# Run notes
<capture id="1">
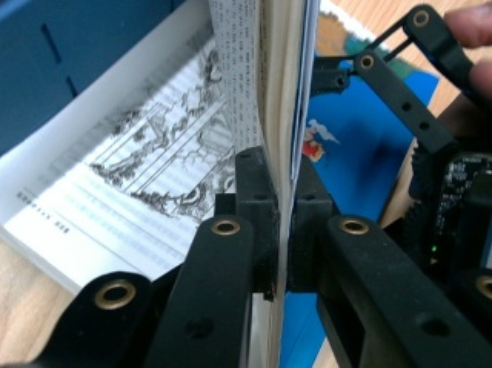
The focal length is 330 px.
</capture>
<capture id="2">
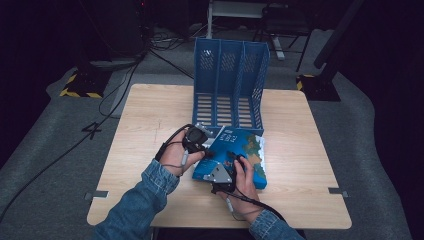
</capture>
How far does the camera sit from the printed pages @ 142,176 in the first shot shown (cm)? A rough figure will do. Maybe 21 cm.
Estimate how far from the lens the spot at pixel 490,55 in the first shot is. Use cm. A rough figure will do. 31 cm.
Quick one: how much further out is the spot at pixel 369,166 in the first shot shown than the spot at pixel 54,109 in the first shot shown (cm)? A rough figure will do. Approximately 6 cm.
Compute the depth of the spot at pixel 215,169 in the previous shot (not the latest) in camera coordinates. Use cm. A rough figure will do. Estimated at 22 cm.
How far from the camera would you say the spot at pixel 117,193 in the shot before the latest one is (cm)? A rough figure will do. It's about 20 cm away.
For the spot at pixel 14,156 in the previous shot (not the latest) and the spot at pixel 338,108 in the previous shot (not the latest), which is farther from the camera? The spot at pixel 338,108 in the previous shot (not the latest) sits farther back.
